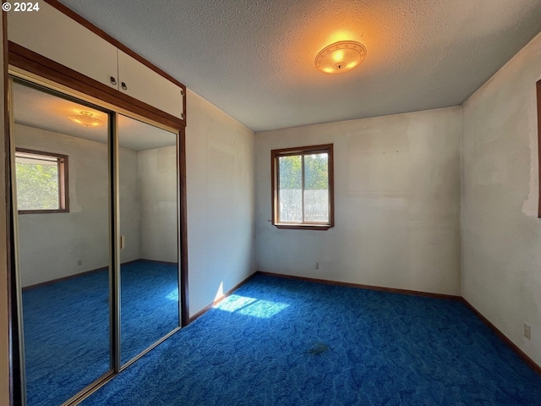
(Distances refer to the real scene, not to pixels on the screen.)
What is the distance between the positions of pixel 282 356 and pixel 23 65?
272 cm

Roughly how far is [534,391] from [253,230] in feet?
11.2

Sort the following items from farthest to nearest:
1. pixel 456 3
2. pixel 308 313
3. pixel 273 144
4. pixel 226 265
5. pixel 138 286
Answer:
pixel 273 144 → pixel 226 265 → pixel 308 313 → pixel 138 286 → pixel 456 3

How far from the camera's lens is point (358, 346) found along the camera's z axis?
2.11m

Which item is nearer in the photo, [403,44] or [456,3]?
[456,3]

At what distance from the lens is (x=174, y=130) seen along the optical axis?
2.34 m

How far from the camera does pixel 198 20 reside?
154 centimetres

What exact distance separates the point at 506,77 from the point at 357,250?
252cm

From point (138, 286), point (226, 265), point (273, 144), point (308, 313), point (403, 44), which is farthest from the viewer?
point (273, 144)

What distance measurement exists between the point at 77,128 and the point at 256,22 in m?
1.50

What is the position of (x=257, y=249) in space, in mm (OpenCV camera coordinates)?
(-244, 858, 4145)

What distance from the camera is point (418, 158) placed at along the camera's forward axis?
3.16 meters

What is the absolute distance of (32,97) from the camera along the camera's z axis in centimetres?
136

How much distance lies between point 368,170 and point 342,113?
934 millimetres

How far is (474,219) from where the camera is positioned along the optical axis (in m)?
2.66

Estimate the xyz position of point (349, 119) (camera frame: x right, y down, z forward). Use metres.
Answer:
(1.23, -1.30, 3.47)

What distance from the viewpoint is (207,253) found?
112 inches

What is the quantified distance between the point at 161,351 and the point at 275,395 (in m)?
1.15

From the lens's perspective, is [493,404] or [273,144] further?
[273,144]

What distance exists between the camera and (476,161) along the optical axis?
260cm

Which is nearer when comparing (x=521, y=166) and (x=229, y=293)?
(x=521, y=166)

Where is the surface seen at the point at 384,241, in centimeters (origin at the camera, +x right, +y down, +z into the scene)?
(171, 58, 334)

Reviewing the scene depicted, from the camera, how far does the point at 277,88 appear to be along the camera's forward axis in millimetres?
2469
